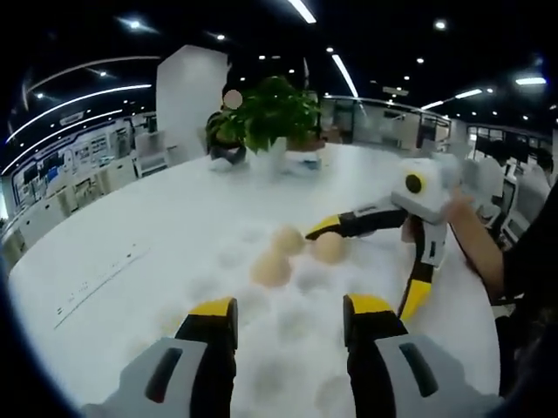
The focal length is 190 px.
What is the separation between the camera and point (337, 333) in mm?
127

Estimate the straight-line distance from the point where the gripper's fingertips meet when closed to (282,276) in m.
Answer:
0.061

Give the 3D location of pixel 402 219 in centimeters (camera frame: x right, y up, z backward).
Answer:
(15.5, -1.0, -21.2)

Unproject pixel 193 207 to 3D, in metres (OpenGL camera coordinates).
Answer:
(-0.221, 0.012, -0.402)

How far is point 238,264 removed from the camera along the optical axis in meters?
0.204

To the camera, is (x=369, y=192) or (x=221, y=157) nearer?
(x=369, y=192)

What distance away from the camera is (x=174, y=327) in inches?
4.73

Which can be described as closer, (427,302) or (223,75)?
(427,302)

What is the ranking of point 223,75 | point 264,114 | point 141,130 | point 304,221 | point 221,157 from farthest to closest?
point 141,130 > point 223,75 > point 221,157 > point 264,114 > point 304,221

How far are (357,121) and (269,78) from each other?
520.8 centimetres

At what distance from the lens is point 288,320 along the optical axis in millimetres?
142

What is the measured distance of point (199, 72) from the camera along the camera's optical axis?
2.254m

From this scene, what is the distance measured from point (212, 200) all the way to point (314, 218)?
0.254 m

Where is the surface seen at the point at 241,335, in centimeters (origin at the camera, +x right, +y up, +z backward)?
(-3.7, -10.2, -12.6)

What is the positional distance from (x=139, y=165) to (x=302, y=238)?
2.576m

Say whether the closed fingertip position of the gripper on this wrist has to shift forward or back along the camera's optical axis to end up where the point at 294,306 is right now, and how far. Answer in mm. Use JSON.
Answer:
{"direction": "forward", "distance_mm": 31}

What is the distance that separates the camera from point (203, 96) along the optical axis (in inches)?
99.64

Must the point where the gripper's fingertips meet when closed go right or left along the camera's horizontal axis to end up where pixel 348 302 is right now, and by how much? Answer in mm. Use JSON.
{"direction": "right", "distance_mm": 39}

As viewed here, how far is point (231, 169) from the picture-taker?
70.3 cm

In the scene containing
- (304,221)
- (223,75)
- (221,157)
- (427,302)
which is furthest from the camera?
(223,75)

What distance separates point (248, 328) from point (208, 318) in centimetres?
7.2

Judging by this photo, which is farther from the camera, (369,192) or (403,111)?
(403,111)

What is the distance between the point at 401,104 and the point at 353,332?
588.6 centimetres

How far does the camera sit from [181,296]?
0.155 m

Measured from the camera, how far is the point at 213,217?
362mm

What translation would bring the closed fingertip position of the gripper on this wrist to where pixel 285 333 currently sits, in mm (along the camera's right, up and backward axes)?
(2, -49, -6)

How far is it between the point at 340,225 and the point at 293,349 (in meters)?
0.157
